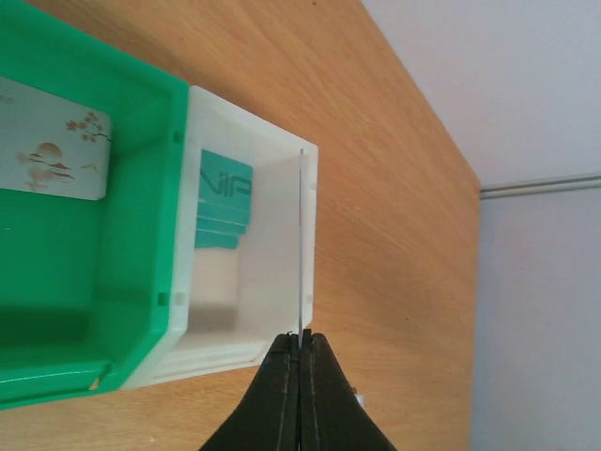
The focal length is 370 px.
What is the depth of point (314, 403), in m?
0.06
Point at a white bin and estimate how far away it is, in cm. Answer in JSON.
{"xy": [240, 298], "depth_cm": 32.2}
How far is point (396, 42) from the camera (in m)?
0.60
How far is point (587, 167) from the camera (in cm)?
79.8
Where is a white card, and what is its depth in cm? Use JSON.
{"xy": [54, 140], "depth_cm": 21.2}
